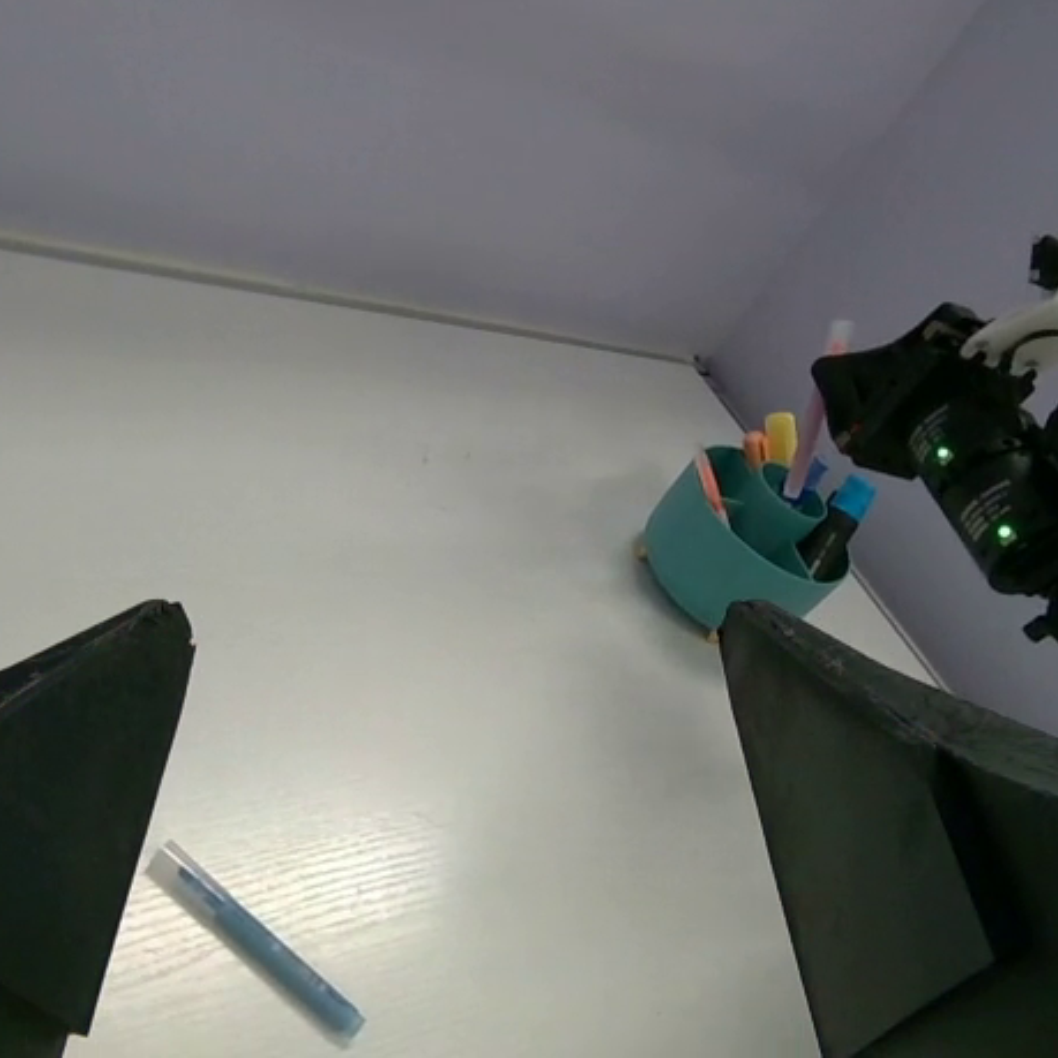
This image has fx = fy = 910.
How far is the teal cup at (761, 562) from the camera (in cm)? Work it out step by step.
True span ~ 14.0 cm
Opposite edges: (672, 484), (812, 607)
Span in the image = sqrt((812 - 672)**2 + (607 - 484)**2) = 186 px
Depth = focal length * true span / span in the image = 910 * 14.0 / 186 = 68.5 cm
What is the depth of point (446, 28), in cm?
70.0
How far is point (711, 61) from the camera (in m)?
0.812
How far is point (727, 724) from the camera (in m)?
0.651
